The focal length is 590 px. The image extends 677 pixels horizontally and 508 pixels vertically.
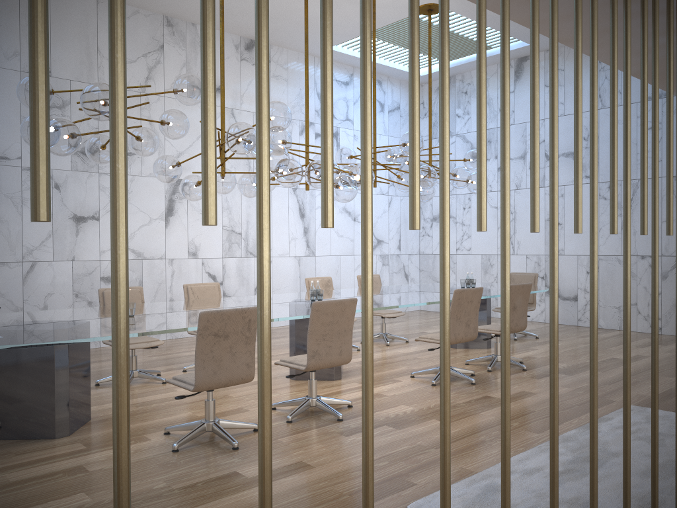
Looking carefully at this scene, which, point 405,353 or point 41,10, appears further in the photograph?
point 405,353

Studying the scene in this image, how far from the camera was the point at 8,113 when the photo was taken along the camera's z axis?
299 inches

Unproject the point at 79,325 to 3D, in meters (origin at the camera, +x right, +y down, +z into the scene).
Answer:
(-2.01, 0.55, 4.54)

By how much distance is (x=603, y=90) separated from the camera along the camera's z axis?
32.7ft

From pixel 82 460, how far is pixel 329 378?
2822mm

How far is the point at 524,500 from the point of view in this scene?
325 cm

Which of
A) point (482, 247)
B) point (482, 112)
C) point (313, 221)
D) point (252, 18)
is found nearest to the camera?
point (482, 112)

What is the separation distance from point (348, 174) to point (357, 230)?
5549 millimetres

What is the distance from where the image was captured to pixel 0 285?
7.56m

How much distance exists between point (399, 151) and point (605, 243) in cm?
431

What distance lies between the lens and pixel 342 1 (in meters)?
8.55

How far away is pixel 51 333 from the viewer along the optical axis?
4091 mm

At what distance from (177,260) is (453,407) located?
216 inches

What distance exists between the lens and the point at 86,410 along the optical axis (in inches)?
189

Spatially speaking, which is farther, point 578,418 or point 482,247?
point 482,247

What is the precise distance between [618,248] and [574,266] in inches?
32.9

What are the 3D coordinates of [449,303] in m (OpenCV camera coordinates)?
(0.24, 0.11, 1.28)

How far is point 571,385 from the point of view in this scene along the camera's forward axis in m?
5.97

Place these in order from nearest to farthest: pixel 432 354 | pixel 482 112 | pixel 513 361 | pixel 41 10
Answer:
1. pixel 41 10
2. pixel 482 112
3. pixel 513 361
4. pixel 432 354

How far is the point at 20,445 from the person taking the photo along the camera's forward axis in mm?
4259

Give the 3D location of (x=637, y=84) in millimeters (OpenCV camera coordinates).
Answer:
(4871, -2767, 9567)

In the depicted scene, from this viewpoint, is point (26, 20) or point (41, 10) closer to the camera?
point (41, 10)

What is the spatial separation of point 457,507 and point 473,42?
9.19 metres
